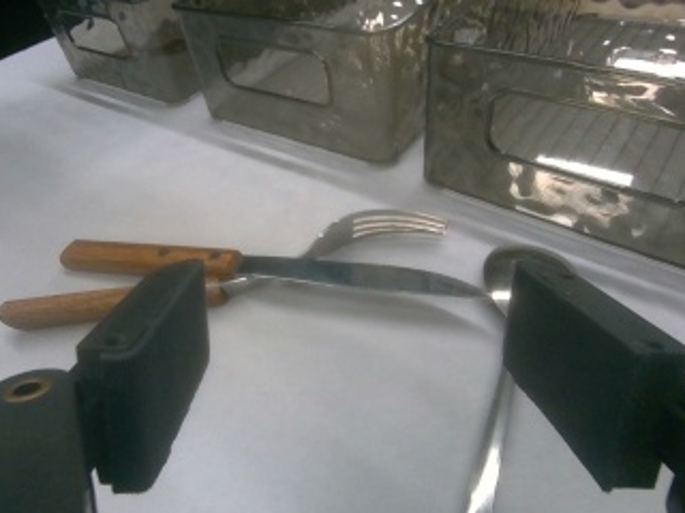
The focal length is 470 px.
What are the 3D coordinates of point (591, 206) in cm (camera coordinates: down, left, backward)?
(-2.1, -10.5, -20.3)

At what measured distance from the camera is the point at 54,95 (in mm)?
387

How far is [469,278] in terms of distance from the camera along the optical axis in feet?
0.682

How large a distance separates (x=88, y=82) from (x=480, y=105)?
14.03 inches

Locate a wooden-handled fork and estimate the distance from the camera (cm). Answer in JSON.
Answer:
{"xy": [379, 225], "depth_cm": 22.0}

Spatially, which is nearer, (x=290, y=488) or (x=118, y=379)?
(x=118, y=379)

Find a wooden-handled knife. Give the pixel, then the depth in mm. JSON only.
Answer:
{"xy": [290, 266], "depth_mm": 200}

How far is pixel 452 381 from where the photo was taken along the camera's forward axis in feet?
0.570

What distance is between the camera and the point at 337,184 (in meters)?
0.263

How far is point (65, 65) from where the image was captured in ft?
1.423

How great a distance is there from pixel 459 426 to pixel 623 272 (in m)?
0.103

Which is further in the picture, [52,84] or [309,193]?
[52,84]

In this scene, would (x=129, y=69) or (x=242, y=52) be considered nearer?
(x=242, y=52)

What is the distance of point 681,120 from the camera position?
16.5cm

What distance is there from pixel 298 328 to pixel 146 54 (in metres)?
0.251

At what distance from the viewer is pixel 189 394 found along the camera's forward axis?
83mm

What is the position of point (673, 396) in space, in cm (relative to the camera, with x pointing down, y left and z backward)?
(2.0, -4.7, -6.9)

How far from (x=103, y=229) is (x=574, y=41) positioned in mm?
355

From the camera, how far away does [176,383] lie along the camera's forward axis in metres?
0.077

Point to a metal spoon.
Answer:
[506, 270]
